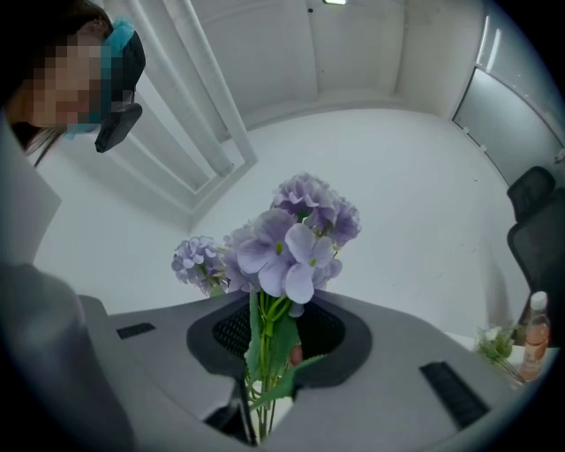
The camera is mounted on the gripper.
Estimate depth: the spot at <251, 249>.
Maybe 0.085 meters.
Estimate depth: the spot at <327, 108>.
Maybe 1.311 meters.
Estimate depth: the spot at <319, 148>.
Maybe 0.828 meters.
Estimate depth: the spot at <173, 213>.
Maybe 0.683 meters.
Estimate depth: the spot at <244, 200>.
Maybe 0.768 meters.
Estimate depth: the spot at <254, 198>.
Maybe 0.761 meters.
